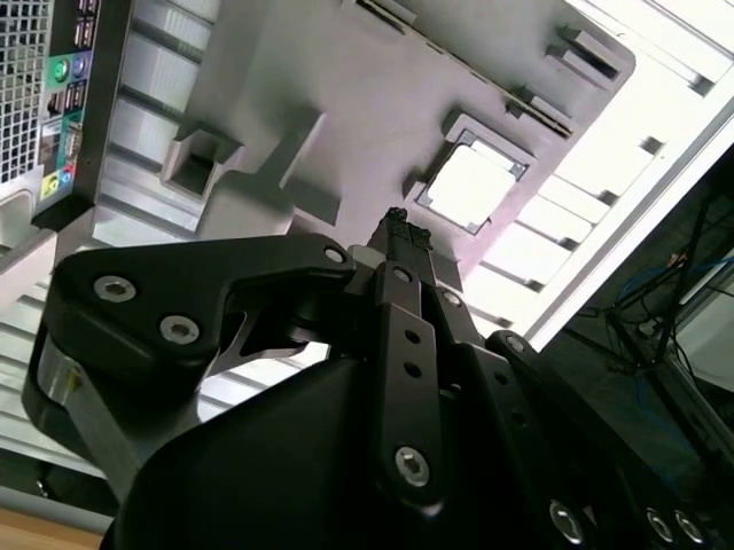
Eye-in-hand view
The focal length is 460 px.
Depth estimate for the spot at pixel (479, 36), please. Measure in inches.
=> Roughly 9.8 in from the viewpoint.
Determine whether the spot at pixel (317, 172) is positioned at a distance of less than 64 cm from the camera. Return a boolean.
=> True
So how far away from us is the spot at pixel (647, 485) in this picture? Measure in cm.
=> 8.5 cm.
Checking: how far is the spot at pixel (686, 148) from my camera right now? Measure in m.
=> About 0.283 m.
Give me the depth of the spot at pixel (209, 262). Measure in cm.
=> The camera is 9.0 cm from the spot at pixel (209, 262).
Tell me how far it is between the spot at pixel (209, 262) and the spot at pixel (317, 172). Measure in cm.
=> Roughly 21.3 cm in a straight line.
